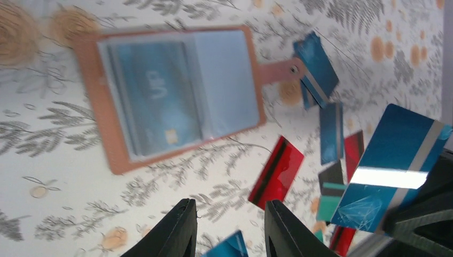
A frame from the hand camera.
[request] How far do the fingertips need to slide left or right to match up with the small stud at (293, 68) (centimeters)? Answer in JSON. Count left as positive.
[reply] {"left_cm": -7.4}
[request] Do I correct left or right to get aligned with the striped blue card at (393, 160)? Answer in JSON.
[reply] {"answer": "right"}
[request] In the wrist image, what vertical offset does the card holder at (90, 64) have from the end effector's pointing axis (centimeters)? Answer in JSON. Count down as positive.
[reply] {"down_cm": -4.3}
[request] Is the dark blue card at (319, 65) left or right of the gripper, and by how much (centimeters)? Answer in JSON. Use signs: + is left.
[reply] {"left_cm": -11.7}
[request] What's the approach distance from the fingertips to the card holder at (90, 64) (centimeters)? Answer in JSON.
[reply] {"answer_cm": 9.5}
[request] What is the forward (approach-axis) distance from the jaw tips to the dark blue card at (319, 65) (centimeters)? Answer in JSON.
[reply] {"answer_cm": 24.0}
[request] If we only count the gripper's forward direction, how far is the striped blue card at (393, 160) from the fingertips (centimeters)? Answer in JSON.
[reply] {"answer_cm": 5.4}
